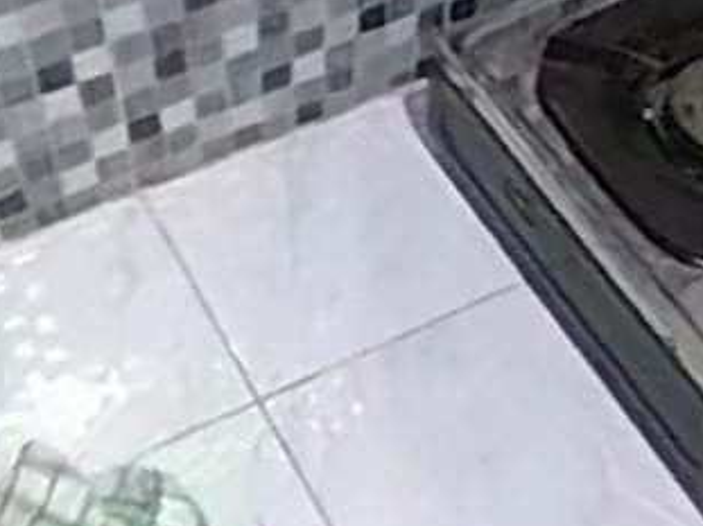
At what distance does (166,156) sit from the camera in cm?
95.7

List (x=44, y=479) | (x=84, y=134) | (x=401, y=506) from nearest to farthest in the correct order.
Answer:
1. (x=44, y=479)
2. (x=401, y=506)
3. (x=84, y=134)

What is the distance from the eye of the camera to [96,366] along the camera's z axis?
888 millimetres

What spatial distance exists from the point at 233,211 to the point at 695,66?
323 millimetres

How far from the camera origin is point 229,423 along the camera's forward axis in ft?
2.91

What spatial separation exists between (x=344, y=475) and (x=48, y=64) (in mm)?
306

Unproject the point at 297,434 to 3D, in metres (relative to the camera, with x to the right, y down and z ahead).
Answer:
(-0.034, 0.106, 0.861)

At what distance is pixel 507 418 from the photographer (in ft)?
2.83

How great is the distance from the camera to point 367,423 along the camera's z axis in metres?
0.85

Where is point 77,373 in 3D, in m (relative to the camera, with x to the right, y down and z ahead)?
(-0.173, 0.070, 0.880)

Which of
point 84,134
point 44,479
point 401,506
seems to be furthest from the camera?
point 84,134

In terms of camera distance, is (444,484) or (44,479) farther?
(444,484)

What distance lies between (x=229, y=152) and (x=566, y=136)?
24.5 cm

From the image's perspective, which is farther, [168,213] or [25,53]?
[168,213]

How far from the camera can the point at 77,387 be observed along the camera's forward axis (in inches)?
34.43

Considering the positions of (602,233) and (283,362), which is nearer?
(602,233)

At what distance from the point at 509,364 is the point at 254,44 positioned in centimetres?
26.8

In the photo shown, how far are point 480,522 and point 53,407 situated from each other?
0.27m

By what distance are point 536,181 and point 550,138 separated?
28 mm

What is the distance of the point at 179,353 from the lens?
90.7 centimetres

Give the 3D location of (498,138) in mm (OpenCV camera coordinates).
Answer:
(92, -78, 873)

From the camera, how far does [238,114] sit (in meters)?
0.96

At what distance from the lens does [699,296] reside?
79.0 centimetres
